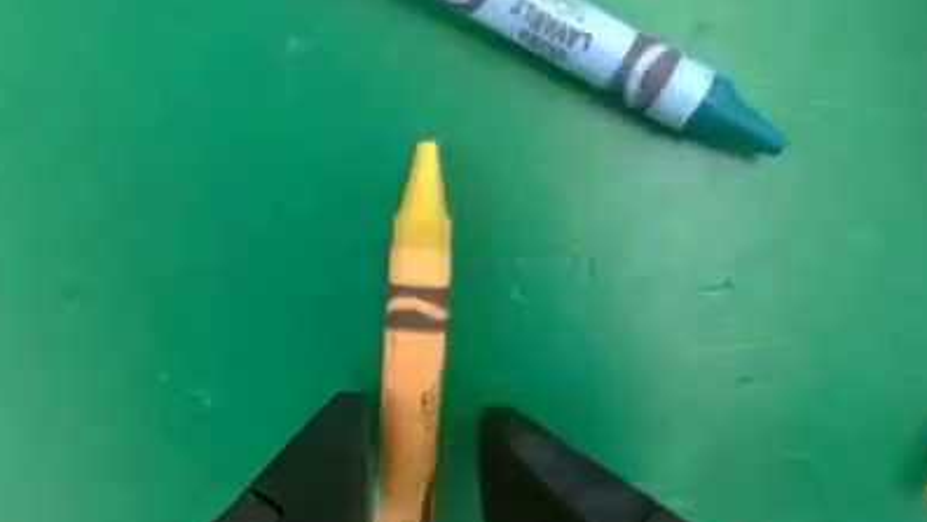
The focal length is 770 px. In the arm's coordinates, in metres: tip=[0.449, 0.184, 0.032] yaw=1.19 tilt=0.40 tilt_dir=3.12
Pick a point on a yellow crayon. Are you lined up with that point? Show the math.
Yellow crayon: at (413, 352)
Spot straight below the gripper: (440, 437)
Gap right in the picture ≈ -0.004 m
Gap up in the picture ≈ 0.012 m
Picture right, in the arm's axes = (cos(yaw), sin(yaw)) = (cos(1.19), sin(1.19)) = (0.372, 0.928)
Picture up, in the arm's axes = (-sin(yaw), cos(yaw)) = (-0.928, 0.372)
Move = gap right × picture right + gap up × picture up = -0.004 × (0.372, 0.928) + 0.012 × (-0.928, 0.372) = (-0.013, 0.001) m
New position = tip + move = (0.449, 0.184) + (-0.013, 0.001) = (0.436, 0.185) m
Length of the move = √((-0.013)² + 0.001²) = 0.013 m
Lined up (within 0.02 m)? 0.013 < 0.02, so yes
